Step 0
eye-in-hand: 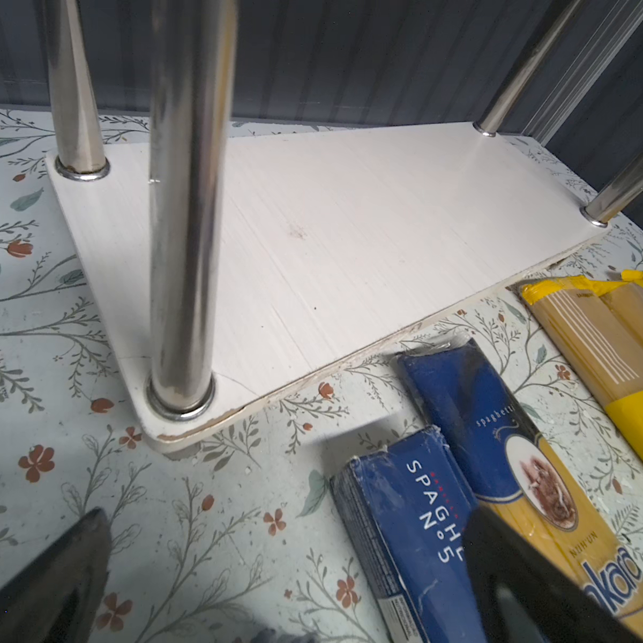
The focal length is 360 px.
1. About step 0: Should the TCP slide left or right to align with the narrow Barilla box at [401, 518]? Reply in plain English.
Horizontally, the narrow Barilla box at [401, 518] is offset from the gripper to the right.
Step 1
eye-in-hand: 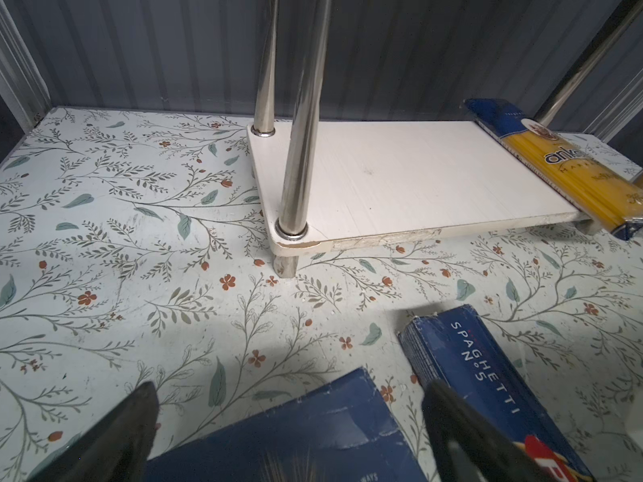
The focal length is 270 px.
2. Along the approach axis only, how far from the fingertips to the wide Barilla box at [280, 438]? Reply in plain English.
Along the gripper's pointing direction, the wide Barilla box at [280, 438] lies ahead of the fingertips by 23 mm.
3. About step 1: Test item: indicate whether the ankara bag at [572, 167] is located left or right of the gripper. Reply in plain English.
Aligning the TCP with the ankara bag at [572, 167] requires a shift to the right.
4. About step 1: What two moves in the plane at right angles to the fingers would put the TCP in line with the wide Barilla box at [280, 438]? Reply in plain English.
Aiming the tool tip at the wide Barilla box at [280, 438] without moving forward requires 4 mm left and 64 mm down.
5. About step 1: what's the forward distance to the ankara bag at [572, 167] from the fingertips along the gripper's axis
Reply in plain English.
Counting only the direction the gripper points, the ankara bag at [572, 167] is ahead of the jaw tips by 265 mm.
